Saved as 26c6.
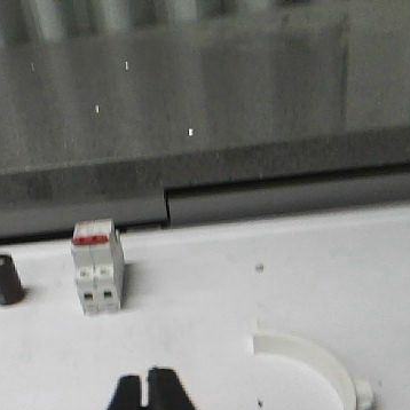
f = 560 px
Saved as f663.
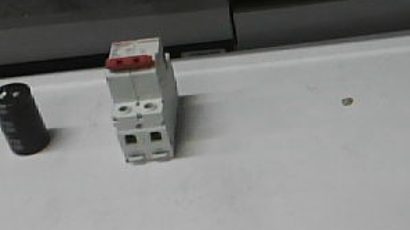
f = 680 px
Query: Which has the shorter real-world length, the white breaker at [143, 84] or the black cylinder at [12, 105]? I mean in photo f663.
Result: The black cylinder.
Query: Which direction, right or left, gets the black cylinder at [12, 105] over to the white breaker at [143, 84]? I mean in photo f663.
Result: Right.
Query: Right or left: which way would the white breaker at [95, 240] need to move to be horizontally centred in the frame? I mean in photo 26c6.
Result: Right.
